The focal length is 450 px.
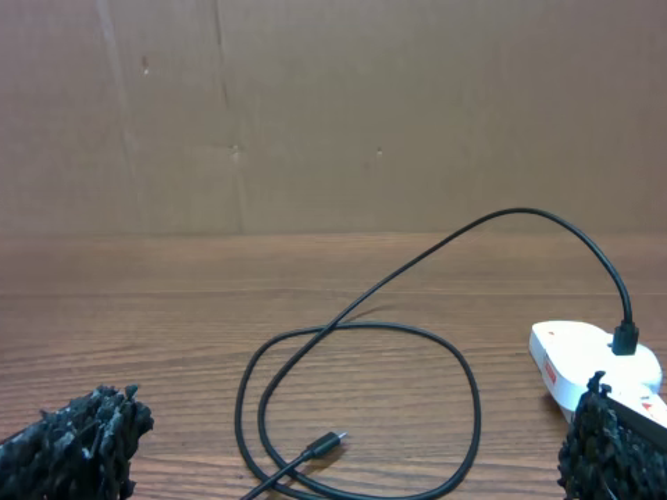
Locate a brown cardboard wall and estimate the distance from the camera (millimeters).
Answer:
(361, 113), 573 millimeters

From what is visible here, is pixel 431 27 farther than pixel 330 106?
No

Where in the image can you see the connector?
(325, 445)

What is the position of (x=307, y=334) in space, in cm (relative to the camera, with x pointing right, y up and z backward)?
(-2.4, -7.9, -42.8)

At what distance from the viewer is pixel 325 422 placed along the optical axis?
0.33 m

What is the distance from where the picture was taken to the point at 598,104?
0.54 m

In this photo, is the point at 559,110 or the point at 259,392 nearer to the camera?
the point at 259,392

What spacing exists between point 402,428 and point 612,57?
19.54 inches

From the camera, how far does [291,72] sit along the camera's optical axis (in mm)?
560

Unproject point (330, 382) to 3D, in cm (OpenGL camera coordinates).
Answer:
(-0.2, -10.8, -36.8)

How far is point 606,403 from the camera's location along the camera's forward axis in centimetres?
8.2

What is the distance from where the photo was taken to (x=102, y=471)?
85 millimetres

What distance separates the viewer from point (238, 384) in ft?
1.22

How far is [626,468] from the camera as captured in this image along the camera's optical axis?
0.07 m

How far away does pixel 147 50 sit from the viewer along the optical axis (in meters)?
0.56

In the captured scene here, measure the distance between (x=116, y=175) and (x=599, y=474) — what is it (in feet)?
2.20

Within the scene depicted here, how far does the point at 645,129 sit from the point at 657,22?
123mm

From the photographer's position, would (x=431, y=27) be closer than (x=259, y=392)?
No

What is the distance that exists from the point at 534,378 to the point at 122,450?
34.2cm
